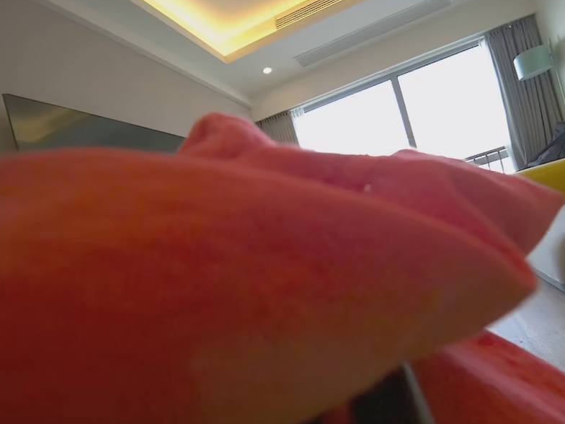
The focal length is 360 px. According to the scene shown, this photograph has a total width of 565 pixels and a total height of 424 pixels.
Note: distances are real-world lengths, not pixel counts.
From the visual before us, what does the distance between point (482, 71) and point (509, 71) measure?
0.278 metres

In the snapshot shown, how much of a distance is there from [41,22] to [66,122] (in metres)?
0.643

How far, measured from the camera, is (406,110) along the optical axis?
3.557 meters

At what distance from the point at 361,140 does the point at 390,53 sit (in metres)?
0.895

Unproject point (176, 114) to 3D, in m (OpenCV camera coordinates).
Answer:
(-0.779, -0.732, 2.848)

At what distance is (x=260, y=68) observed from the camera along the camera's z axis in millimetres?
3525

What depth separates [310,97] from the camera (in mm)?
3705

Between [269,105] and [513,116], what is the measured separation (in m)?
2.417

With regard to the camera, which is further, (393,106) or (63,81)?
(393,106)

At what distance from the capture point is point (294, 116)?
3.829 meters

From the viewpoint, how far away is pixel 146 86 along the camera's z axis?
104.25 inches

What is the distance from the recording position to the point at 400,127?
11.742 feet

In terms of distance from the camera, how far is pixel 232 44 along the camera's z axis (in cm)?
317.1

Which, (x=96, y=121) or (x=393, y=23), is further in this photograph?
(x=393, y=23)

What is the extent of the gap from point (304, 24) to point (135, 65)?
1.327 metres

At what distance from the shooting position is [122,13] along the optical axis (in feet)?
8.246

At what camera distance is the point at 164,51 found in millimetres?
2932

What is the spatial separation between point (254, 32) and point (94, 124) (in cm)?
165.8

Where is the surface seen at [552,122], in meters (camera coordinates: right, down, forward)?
(2.388, -0.803, 2.847)

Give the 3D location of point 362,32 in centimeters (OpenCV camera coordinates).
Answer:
(74.4, -167.2, 325.7)
